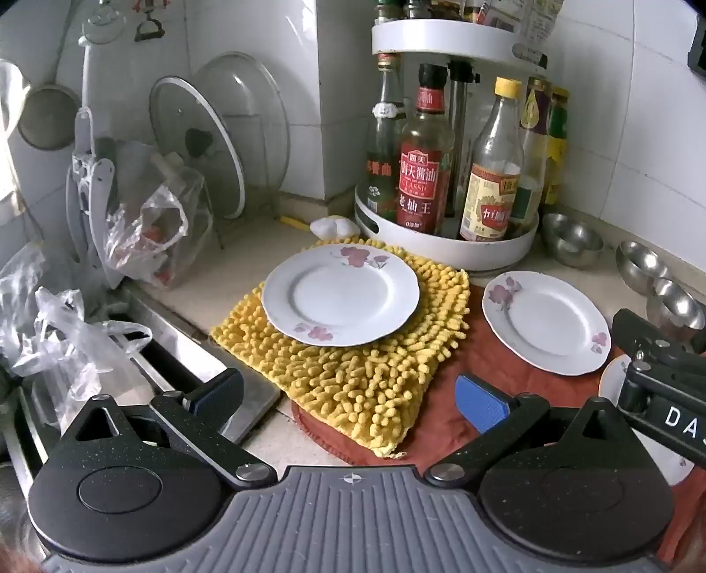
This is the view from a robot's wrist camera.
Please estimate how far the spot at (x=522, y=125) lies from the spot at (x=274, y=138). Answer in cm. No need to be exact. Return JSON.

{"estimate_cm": 34}

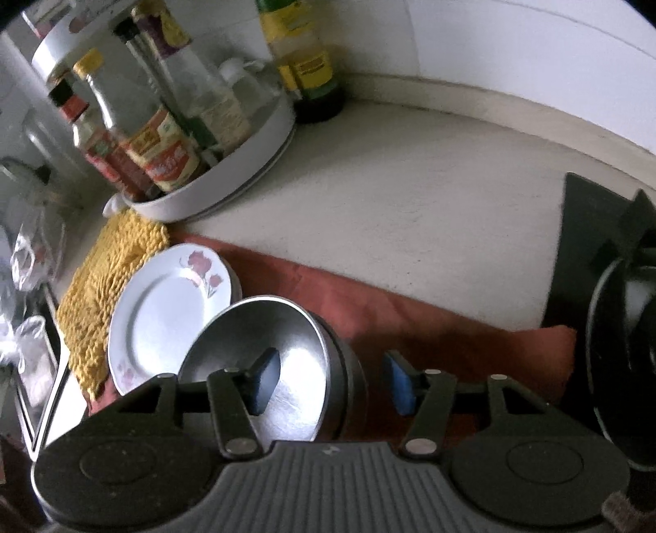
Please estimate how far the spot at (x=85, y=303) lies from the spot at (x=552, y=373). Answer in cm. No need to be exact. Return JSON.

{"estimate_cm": 54}

